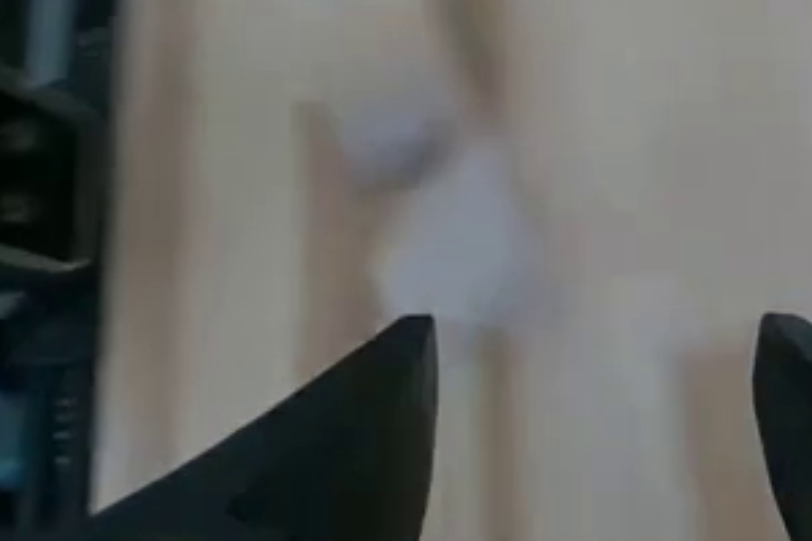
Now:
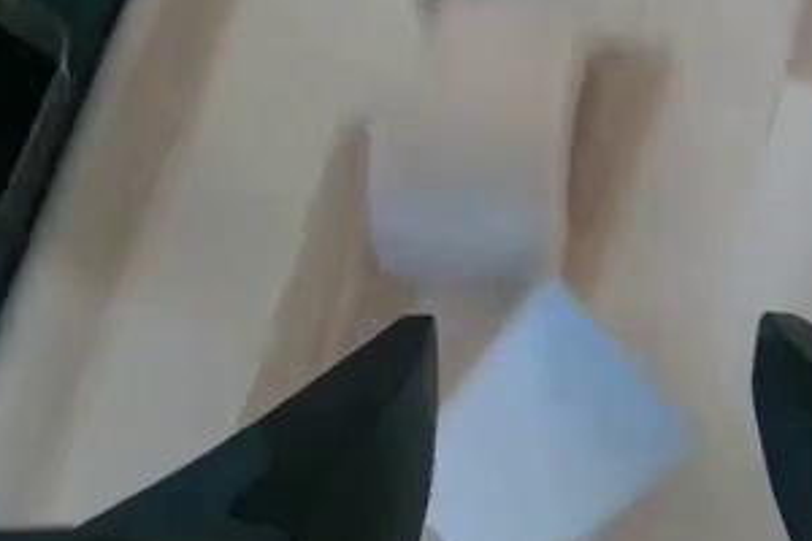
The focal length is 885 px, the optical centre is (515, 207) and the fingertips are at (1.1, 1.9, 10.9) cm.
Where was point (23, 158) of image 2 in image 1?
[79, 209]
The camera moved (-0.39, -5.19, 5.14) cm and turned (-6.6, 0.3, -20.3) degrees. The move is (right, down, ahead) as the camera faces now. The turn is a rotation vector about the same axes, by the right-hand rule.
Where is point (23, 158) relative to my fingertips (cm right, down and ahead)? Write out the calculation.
Match in image 1: (79, 209)
Lens distortion: small
Without the rotation = (79, 209) rotated by (6.6, -0.3, 20.3) degrees = (111, -47)
Shift in y = -47 - 158 = -205 px
Pixels from centre = -47 - 207 = -254 px
Depth = (focal length * move down - pixels from centre * move ahead) / shift = (885 * (-5.19) - (-254) * 5.14) / (-205) = (-4593.15 - (-1305.56)) / (-205) = -3287.59 / (-205) = 16.0 cm
Right of the camera = (x - centre x) * depth / focal length = (23 - 515) * 16.0 / 885 = -8.9 cm
Down from the camera = (y - centre y) * depth / focal length = (158 - 207) * 16.0 / 885 = -0.9 cm
Offset = (right, down, depth) - fingertips = (-8.9, -0.9, 16.0) - (1.1, 1.9, 10.9) = (-10.0, -2.8, 5.1) cm
Between the fingers? no
